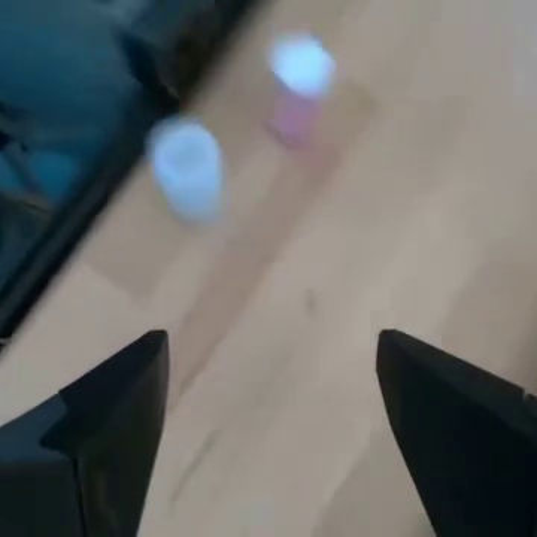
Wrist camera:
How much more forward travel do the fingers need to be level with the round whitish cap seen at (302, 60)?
Around 0.149 metres forward.
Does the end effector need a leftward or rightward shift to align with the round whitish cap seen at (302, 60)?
Should be right.
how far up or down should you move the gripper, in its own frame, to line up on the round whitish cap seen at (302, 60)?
Shift 0.067 metres up.
